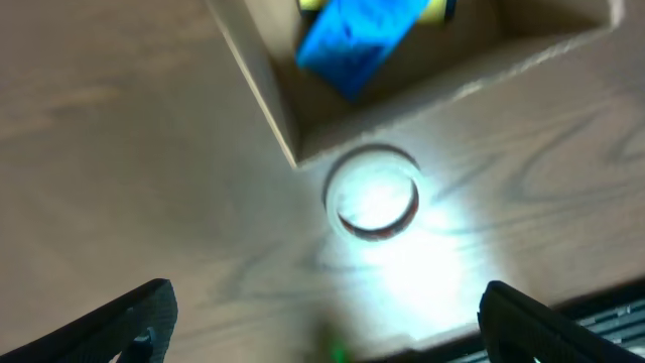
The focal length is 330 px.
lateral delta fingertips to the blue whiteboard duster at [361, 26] 0.9 in to the right
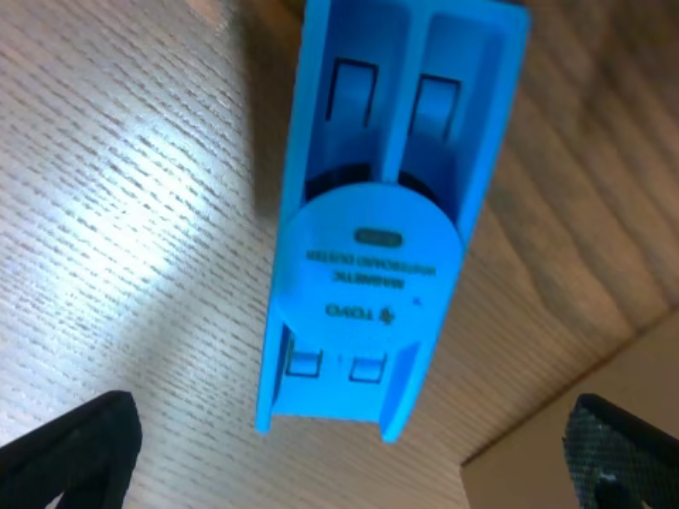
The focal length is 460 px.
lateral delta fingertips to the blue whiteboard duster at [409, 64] 0.6 in to the right
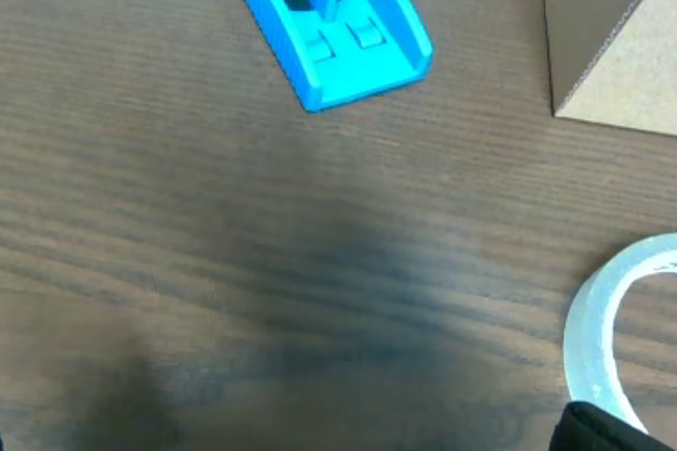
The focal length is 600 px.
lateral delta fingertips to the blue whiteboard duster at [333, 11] 1.0 in to the right
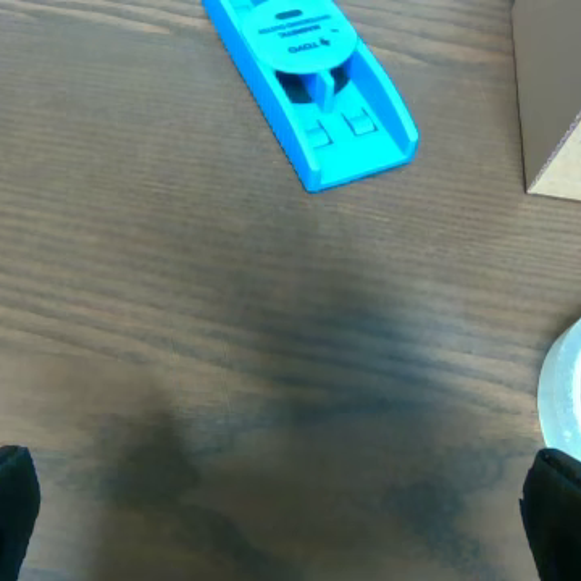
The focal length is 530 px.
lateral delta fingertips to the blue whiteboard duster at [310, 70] 0.6 in to the right
